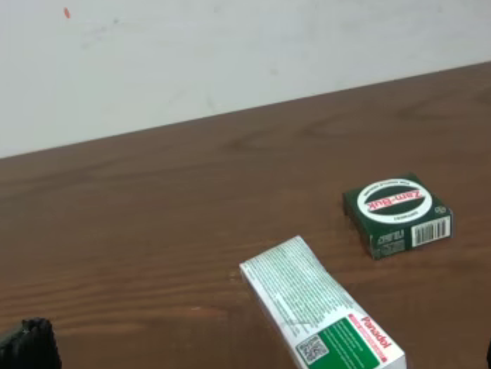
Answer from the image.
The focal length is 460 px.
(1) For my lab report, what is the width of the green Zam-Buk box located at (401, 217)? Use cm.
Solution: The green Zam-Buk box located at (401, 217): about 6.5cm.
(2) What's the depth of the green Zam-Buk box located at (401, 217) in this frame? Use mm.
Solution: About 335mm from the camera.
